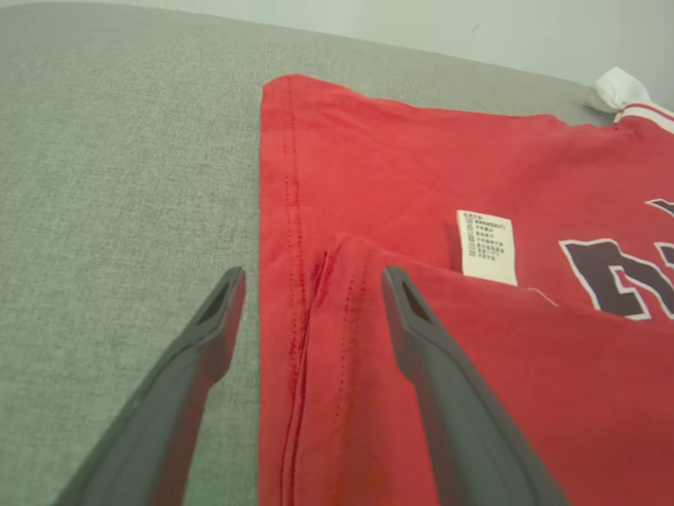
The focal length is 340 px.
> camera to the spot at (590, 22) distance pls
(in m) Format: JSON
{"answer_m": 0.549}
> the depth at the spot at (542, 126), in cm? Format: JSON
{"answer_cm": 24.9}
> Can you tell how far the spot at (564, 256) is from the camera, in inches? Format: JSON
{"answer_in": 6.9}
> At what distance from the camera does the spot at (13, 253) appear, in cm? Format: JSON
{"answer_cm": 12.3}
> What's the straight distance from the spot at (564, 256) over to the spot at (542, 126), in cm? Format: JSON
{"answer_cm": 12.1}
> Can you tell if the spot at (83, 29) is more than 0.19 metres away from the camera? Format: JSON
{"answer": true}
